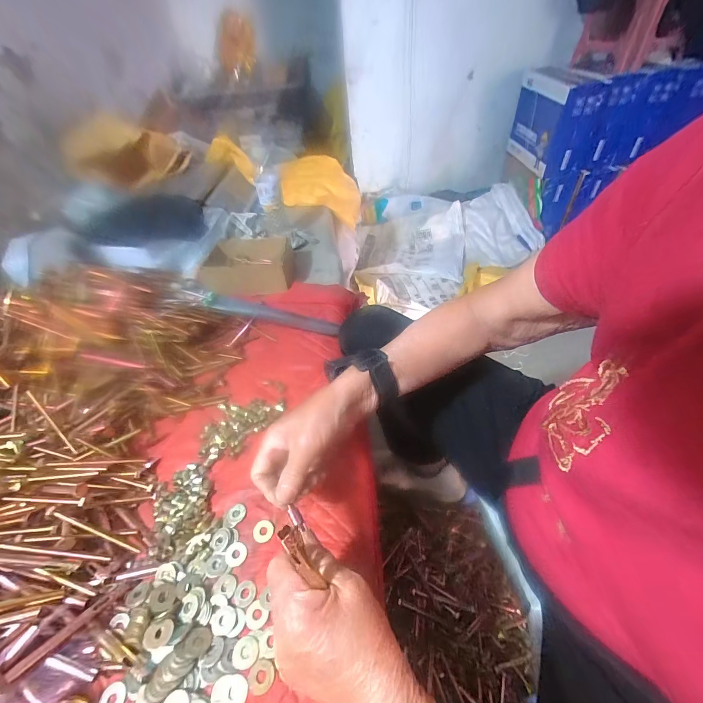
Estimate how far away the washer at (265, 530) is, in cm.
36.1
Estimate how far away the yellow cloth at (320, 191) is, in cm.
118.2
